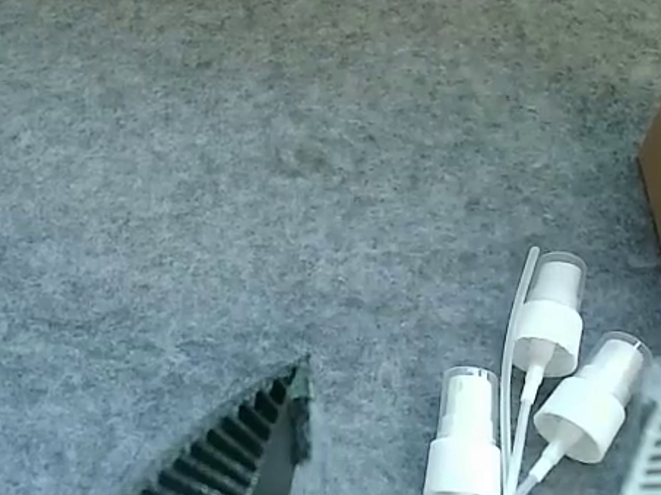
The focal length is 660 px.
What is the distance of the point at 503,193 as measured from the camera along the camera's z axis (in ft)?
0.877

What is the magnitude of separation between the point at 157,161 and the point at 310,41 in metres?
0.095

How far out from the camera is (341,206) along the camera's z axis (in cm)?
26.3

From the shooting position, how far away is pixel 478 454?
19.3 centimetres

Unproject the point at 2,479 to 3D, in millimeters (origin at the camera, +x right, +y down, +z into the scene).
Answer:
(-103, 73, 205)

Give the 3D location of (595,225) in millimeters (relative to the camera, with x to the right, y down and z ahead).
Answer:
(104, -8, 259)

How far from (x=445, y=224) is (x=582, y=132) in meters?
0.079

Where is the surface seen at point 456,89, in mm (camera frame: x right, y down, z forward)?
(56, -70, 298)

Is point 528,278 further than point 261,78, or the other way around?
point 261,78

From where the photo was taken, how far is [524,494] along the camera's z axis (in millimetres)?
201

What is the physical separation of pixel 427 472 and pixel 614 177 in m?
0.150

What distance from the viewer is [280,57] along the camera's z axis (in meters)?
0.308

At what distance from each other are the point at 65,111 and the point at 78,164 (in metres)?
0.031

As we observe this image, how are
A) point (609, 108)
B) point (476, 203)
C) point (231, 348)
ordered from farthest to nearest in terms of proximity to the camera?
point (609, 108), point (476, 203), point (231, 348)

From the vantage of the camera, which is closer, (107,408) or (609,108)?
(107,408)

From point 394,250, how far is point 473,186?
0.046 m

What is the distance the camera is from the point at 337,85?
11.78 inches

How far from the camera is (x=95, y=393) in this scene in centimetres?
22.0

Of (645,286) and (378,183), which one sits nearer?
(645,286)

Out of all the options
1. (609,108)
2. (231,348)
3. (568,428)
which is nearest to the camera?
(568,428)

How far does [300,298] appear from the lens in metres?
0.241

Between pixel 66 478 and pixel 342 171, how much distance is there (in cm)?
15.2

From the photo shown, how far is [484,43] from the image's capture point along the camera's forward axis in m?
0.315
